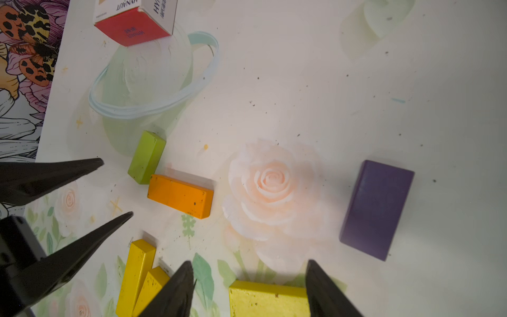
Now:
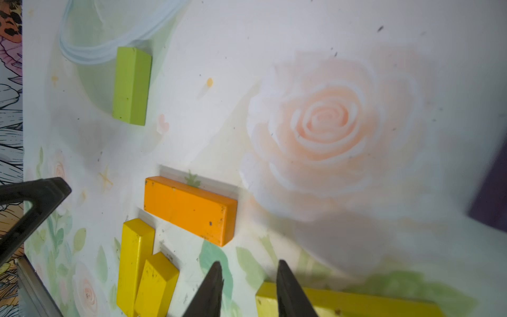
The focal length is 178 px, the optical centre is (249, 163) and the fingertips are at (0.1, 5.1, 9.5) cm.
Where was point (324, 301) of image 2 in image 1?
[270, 290]
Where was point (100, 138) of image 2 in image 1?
[115, 174]
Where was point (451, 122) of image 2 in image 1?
[330, 187]
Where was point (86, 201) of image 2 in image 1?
[94, 224]
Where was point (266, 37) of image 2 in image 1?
[241, 127]
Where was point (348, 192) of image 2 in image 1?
[285, 222]
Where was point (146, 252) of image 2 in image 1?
[148, 266]
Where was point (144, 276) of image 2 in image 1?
[144, 286]
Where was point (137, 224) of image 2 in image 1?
[142, 243]
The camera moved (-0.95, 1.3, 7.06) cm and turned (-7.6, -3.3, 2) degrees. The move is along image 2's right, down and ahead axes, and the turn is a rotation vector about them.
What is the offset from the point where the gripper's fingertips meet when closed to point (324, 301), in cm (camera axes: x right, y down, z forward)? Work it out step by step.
In image 1: (270, 290)
Lens distortion: small
With the camera's turn undone = (270, 290) rotated by (7.6, 3.3, -2) degrees = (282, 257)
Parallax in y = 257 − 301 = -44 px
Pixels from centre = 257 − 163 = 94 px
Depth = (focal length × move down − pixels from centre × move ahead) / parallax = (178 × 1.3 − 94 × 7.06) / (-44) = (231.4 − 663.64) / (-44) = -432.24 / (-44) = 9.8 cm
Right of the camera ≈ 4.2 cm
Down from the camera ≈ 7.1 cm
From the fingertips = (right, down, depth) − fingertips = (4.2, 7.1, 9.8) − (0.1, 5.1, 9.5) = (4.1, 2.0, 0.3) cm
Would closing now pinch that exact spot? no
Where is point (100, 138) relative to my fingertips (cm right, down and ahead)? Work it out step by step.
In image 1: (115, 174)
Lens distortion: small
With the camera's turn undone = (115, 174) rotated by (7.6, 3.3, -2) degrees = (131, 155)
Parallax in x = 131 − 100 = 31 px
Pixels from centre = 131 − 249 = -118 px
Depth = (focal length × move right − pixels from centre × move ahead) / parallax = (178 × (-0.95) − (-118) × 7.06) / 31 = (-169.1 − (-833.08)) / 31 = 663.98 / 31 = 21.4 cm
Right of the camera = (x − centre x) × depth / focal length = (100 − 249) × 21.4 / 178 = -17.9 cm
Down from the camera = (y − centre y) × depth / focal length = (138 − 163) × 21.4 / 178 = -3.0 cm
From the fingertips = (right, down, depth) − fingertips = (-17.9, -3.0, 21.4) − (0.1, 5.1, 9.5) = (-18.0, -8.1, 11.9) cm
Would closing now pinch that exact spot? no
